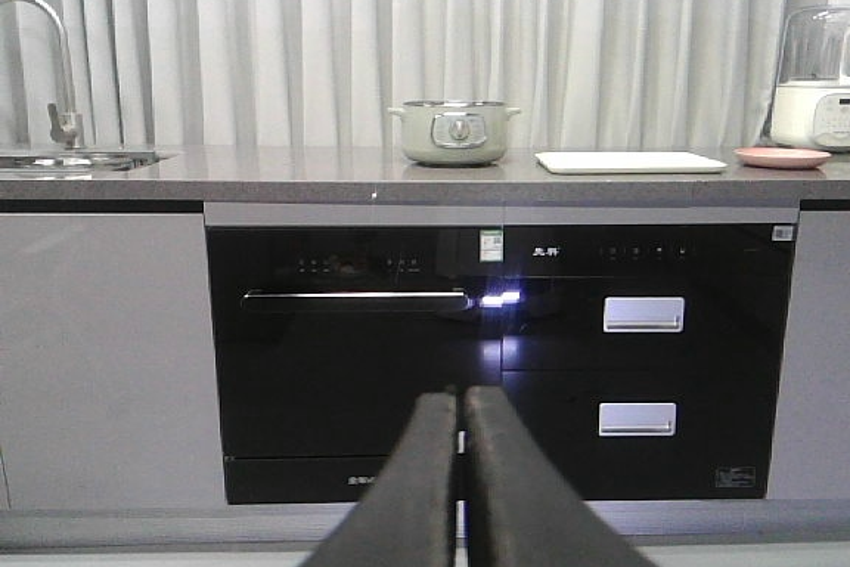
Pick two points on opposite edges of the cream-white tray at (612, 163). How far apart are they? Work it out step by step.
Actual span ~ 39.0 cm
Opposite edges: (537, 163), (725, 163)
Apparent span = 725 - 537 = 188 px
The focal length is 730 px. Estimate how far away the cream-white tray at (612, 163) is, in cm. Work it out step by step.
Depth = focal length * actual span / apparent span = 730 * 39.0 / 188 = 151.4 cm
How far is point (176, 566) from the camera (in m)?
1.551
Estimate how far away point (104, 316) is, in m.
1.454
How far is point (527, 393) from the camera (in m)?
1.533
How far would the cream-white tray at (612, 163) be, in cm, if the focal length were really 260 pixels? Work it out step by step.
Depth = focal length * actual span / apparent span = 260 * 39.0 / 188 = 53.9 cm
